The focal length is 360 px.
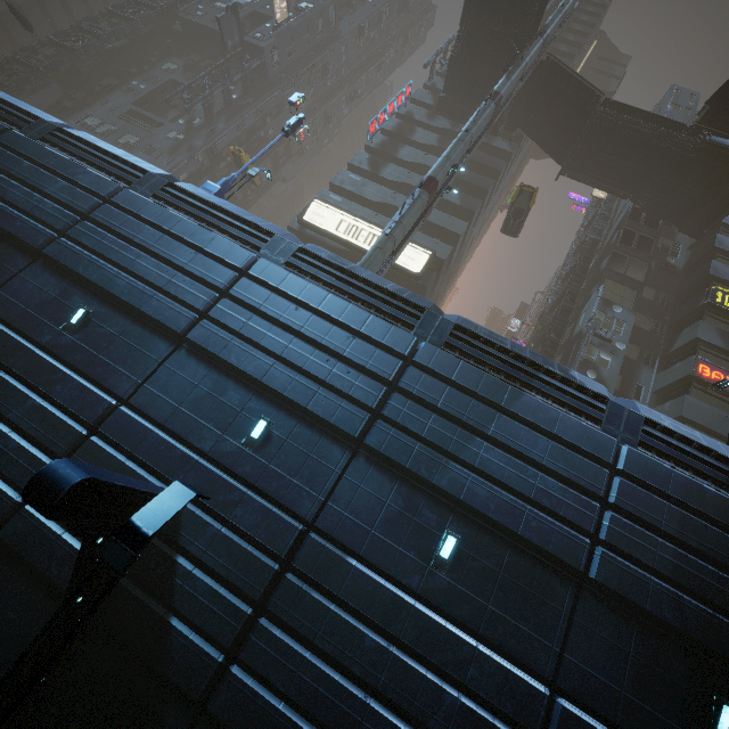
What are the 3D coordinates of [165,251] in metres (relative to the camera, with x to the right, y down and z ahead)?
(-6.47, -3.69, 11.86)

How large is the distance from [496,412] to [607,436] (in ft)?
9.82

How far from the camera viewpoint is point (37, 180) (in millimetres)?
13016

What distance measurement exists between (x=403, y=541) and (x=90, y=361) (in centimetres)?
979

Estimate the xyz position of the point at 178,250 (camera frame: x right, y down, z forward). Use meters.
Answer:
(-6.08, -3.74, 11.91)

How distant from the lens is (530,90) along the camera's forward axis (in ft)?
98.1

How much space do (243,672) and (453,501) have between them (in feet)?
18.7

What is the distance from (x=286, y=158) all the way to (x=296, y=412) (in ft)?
161

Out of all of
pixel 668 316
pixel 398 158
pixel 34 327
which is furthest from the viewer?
pixel 398 158

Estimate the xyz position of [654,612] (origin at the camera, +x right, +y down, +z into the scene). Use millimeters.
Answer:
(6381, 5453, 8023)

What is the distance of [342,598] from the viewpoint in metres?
7.89

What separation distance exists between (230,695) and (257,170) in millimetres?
19847

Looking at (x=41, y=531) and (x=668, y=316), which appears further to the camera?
(x=668, y=316)

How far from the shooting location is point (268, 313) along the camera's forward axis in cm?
1098

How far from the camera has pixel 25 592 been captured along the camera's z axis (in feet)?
25.8

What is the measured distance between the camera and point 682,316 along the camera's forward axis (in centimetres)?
2569

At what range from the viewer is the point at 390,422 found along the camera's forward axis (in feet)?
32.0

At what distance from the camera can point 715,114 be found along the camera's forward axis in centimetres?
2339

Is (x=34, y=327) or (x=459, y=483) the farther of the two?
(x=34, y=327)

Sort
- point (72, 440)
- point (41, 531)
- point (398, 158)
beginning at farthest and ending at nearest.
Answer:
point (398, 158) > point (72, 440) > point (41, 531)

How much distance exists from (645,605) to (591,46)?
70832mm

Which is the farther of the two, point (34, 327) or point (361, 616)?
point (34, 327)

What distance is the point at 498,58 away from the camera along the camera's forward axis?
28.6 m
